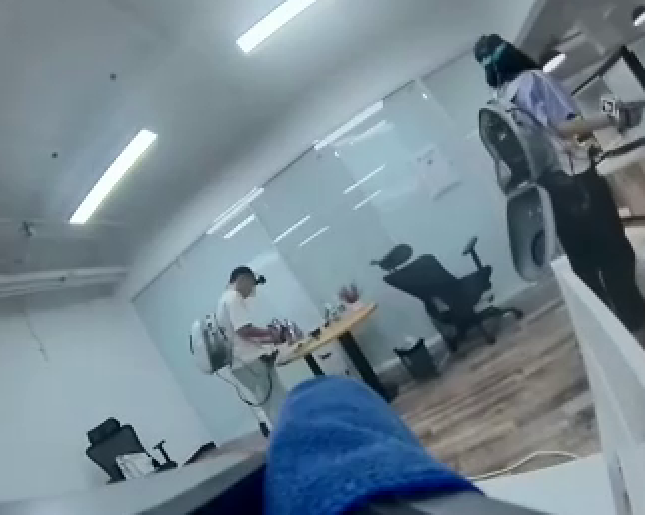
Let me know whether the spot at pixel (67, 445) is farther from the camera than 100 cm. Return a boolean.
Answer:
True
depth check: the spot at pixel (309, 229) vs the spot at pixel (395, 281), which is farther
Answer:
The spot at pixel (309, 229)
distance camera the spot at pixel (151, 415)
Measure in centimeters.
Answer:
298 cm
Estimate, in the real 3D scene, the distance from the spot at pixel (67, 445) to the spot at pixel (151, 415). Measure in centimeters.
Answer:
110 cm
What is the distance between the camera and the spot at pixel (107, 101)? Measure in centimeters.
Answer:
246 cm
